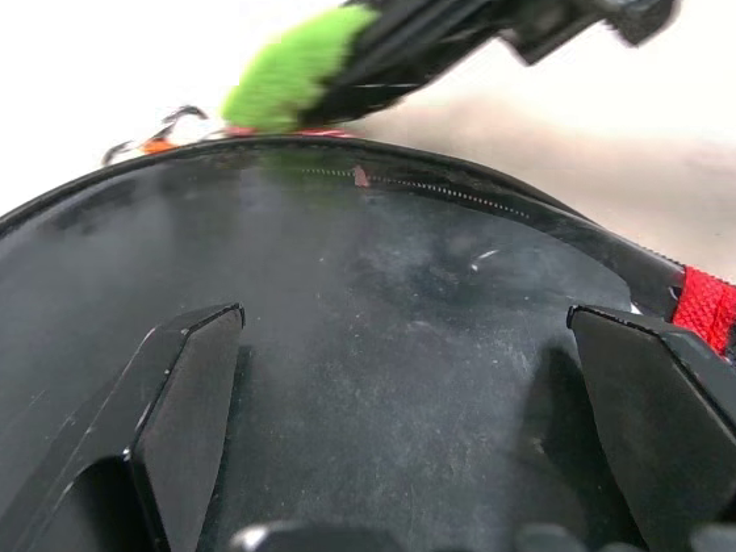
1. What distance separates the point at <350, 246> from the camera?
The point at <350, 246> sits about 134 mm away.
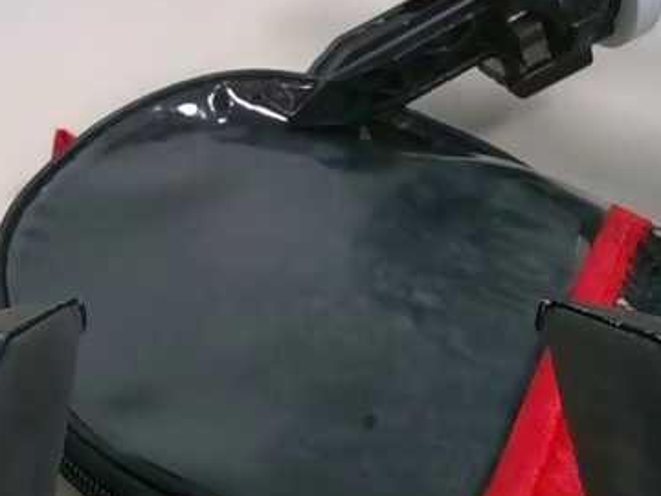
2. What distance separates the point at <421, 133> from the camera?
The point at <421, 133> sits about 274 mm away.
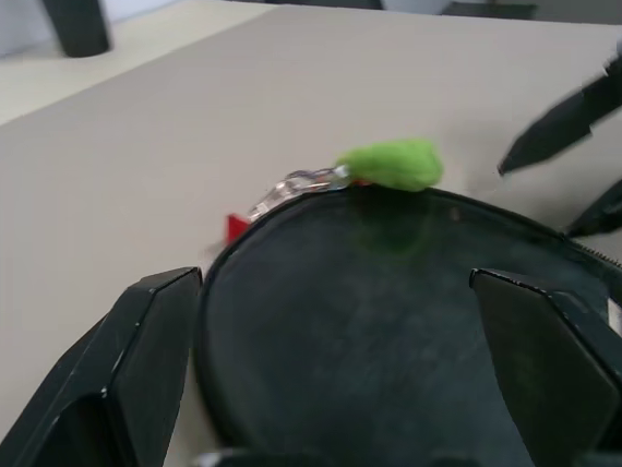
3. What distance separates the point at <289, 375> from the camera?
The point at <289, 375> sits about 158 mm away.
